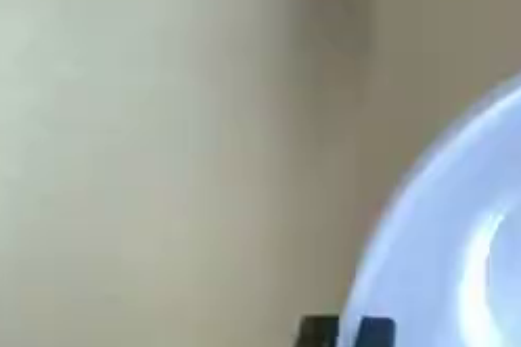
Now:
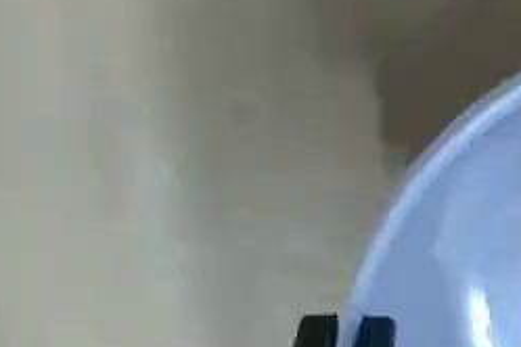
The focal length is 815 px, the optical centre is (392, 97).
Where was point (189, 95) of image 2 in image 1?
out of view
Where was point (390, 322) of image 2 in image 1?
on the gripper
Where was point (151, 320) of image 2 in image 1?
out of view
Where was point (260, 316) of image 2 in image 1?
out of view
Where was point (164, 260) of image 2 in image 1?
out of view
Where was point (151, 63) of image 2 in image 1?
out of view
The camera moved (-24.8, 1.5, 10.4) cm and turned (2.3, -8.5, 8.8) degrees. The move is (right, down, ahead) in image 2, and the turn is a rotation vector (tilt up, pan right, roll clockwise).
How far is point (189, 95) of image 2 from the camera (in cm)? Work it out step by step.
Match in image 1: out of view, so can't triangulate
Depth by eye ≈ 19.8 cm
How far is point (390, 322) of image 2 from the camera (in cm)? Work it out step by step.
Match in image 1: it moves with the camera, so can't triangulate
Depth by eye ≈ 14.5 cm
